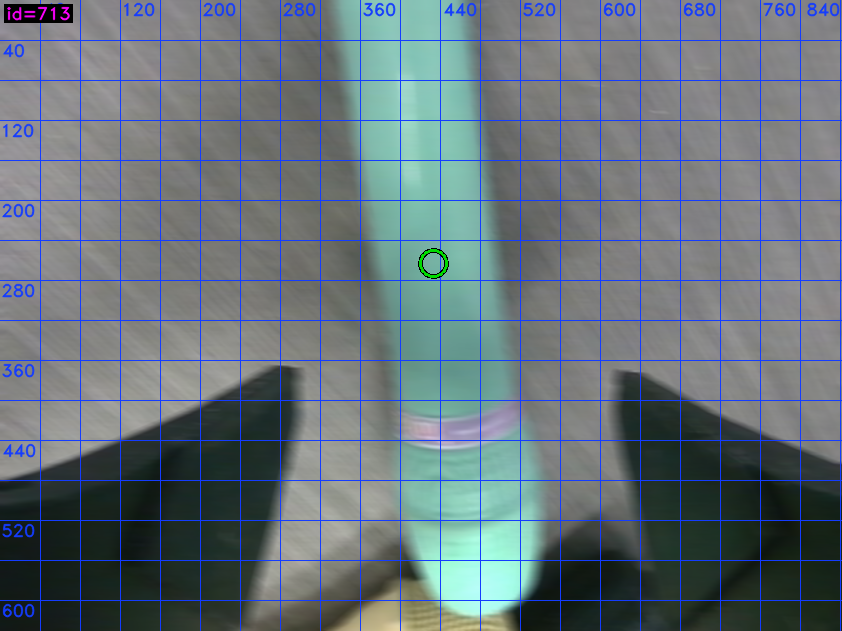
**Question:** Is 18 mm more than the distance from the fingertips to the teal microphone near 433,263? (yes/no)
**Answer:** no

